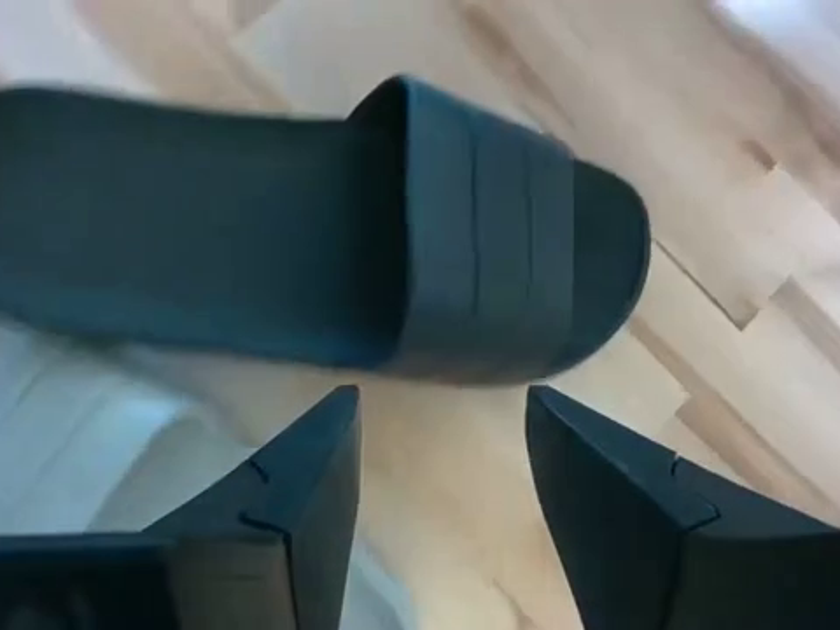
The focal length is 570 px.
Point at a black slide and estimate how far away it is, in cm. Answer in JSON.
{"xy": [284, 228], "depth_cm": 21.1}
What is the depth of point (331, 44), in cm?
28.3
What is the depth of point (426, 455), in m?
0.263
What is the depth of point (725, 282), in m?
0.294
